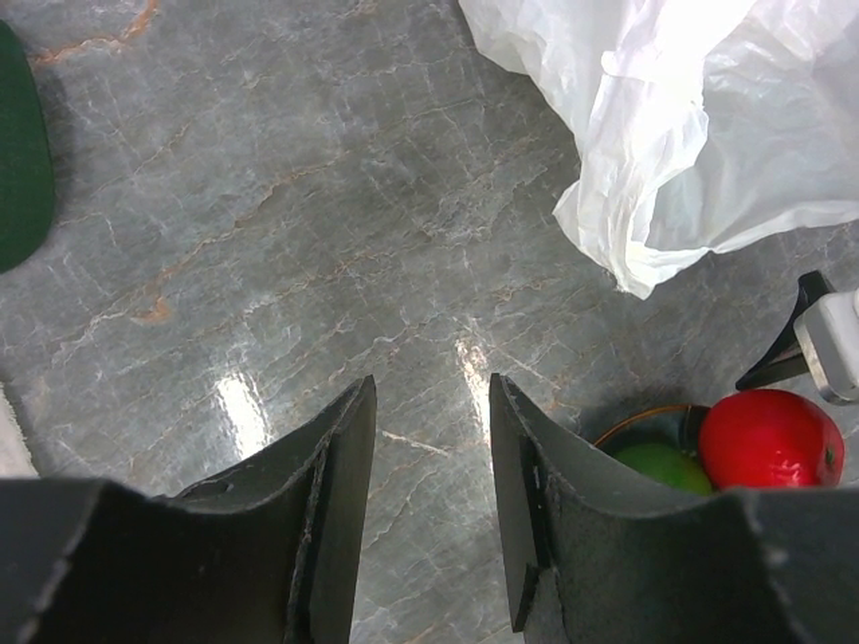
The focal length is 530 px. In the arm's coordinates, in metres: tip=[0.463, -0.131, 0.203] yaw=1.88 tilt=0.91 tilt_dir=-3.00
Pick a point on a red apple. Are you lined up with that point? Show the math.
Red apple: at (765, 436)
Going straight down, the gripper lands at: (370, 357)
Offset right in the picture ≈ 0.228 m
Offset up in the picture ≈ -0.046 m
Picture right, in the arm's axes = (cos(yaw), sin(yaw)) = (cos(1.88), sin(1.88)) = (-0.304, 0.953)
Picture up, in the arm's axes = (-sin(yaw), cos(yaw)) = (-0.953, -0.304)
Move = offset right × picture right + offset up × picture up = 0.228 × (-0.304, 0.953) + (-0.046) × (-0.953, -0.304) = (-0.025, 0.231) m
Target = tip + move = (0.463, -0.131) + (-0.025, 0.231) = (0.438, 0.100) m
Distance to move = √((-0.025)² + 0.231²) = 0.232 m
Lined up (within 0.02 m)? 0.232 ≥ 0.02, so no
